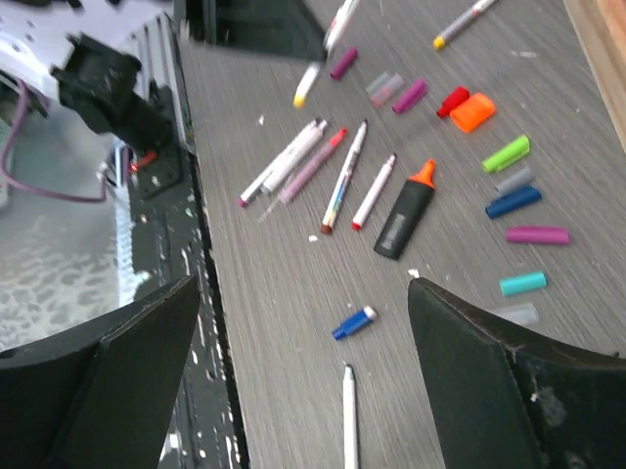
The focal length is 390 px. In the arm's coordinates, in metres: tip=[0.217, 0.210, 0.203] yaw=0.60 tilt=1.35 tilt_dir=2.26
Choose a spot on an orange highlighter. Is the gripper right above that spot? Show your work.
Orange highlighter: pixel (414, 199)
Where the gripper would land: (394, 359)
Gap right in the image ≈ 0.035 m
Gap up in the image ≈ 0.131 m
Image right, in the arm's axes = (cos(yaw), sin(yaw)) = (cos(0.60), sin(0.60)) = (0.825, 0.565)
Image up, in the arm's axes = (-sin(yaw), cos(yaw)) = (-0.565, 0.825)
Move = gap right * image right + gap up * image up = 0.035 * (0.825, 0.565) + 0.131 * (-0.565, 0.825) = (-0.045, 0.128) m
Goal = tip + move = (0.217, 0.210) + (-0.045, 0.128) = (0.172, 0.338) m
Distance to move = sqrt((-0.045)^2 + 0.128^2) = 0.136 m
Lined up (within 0.02 m)? 0.136 >= 0.02, so no
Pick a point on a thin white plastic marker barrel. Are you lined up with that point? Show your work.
Thin white plastic marker barrel: pixel (290, 161)
Where the gripper would land: (394, 359)
Gap right in the image ≈ -0.091 m
Gap up in the image ≈ 0.216 m
Image right, in the arm's axes = (cos(yaw), sin(yaw)) = (cos(0.60), sin(0.60)) = (0.825, 0.565)
Image up, in the arm's axes = (-sin(yaw), cos(yaw)) = (-0.565, 0.825)
Move = gap right * image right + gap up * image up = -0.091 * (0.825, 0.565) + 0.216 * (-0.565, 0.825) = (-0.197, 0.127) m
Goal = tip + move = (0.217, 0.210) + (-0.197, 0.127) = (0.020, 0.337) m
Distance to move = sqrt((-0.197)^2 + 0.127^2) = 0.234 m
Lined up (within 0.02 m)? 0.234 >= 0.02, so no
